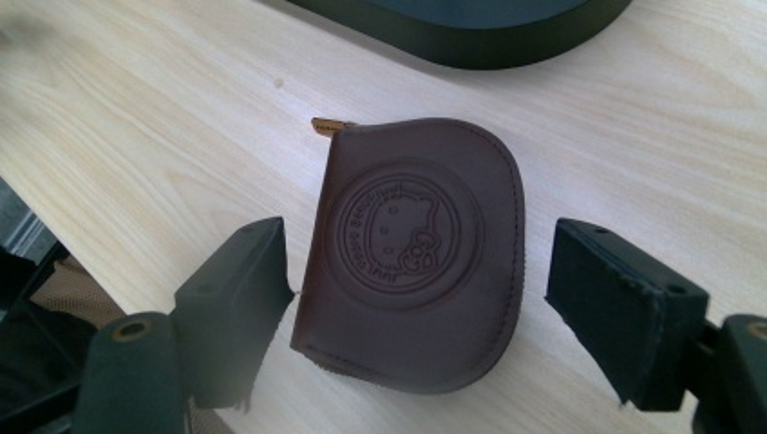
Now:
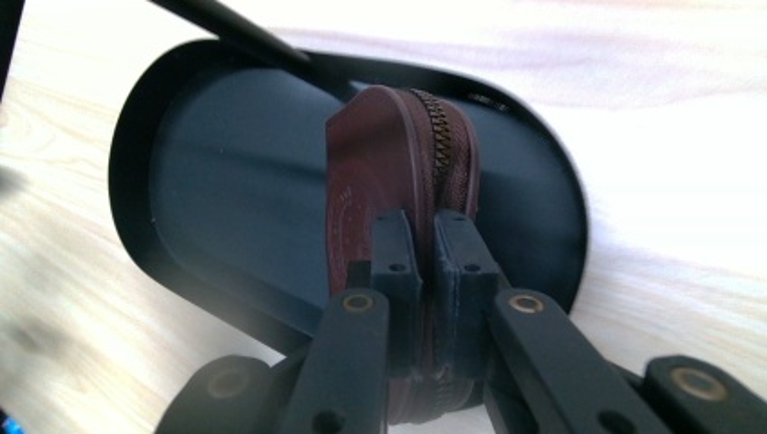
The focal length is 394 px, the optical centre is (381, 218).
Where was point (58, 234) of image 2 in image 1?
out of view
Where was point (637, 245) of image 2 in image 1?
out of view
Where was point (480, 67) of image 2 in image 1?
out of view
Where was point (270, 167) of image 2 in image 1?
out of view
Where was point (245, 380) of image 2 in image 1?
on the gripper
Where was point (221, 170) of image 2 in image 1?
out of view
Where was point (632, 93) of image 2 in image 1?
out of view
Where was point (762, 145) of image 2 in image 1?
out of view
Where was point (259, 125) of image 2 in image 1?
out of view
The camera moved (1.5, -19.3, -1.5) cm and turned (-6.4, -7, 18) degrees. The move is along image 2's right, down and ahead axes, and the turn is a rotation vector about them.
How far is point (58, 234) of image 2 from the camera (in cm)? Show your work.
In image 1: out of view, so can't triangulate
Depth by eye: about 33.9 cm
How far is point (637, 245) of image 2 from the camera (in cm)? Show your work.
In image 1: out of view, so can't triangulate
Depth by eye: about 16.1 cm
